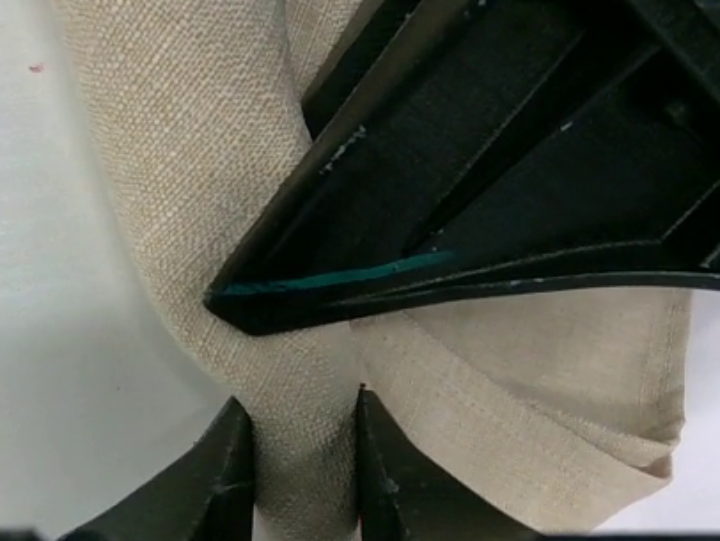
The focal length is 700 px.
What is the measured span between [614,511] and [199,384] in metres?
0.147

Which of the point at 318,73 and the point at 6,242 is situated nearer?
the point at 6,242

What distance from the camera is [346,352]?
0.465 ft

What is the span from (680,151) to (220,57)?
0.078 metres

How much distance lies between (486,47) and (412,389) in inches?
3.77

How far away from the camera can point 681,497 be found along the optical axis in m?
0.261

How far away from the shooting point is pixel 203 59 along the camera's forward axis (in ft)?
0.398

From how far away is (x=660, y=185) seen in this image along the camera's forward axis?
11.9 cm

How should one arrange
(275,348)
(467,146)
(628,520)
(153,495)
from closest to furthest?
(153,495)
(467,146)
(275,348)
(628,520)

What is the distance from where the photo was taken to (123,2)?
0.117 metres

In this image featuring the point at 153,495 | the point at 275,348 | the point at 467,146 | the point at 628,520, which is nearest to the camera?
the point at 153,495

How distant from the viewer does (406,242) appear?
11.8 centimetres

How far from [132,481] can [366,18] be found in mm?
105

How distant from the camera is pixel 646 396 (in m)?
0.229

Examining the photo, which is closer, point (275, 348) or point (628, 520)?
point (275, 348)

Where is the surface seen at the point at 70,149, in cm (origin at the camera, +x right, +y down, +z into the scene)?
(-5.4, -2.2, 12.7)

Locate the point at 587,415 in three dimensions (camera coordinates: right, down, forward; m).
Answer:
(0.070, 0.045, 0.215)

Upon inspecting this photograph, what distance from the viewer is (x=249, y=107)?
0.126 meters

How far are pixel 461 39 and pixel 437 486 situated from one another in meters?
0.062

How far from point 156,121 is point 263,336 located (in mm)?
43

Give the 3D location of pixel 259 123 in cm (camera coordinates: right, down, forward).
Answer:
(-1.8, -2.7, 12.7)

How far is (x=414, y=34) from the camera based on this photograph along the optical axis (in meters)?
0.107

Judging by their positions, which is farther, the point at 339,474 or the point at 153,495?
the point at 339,474
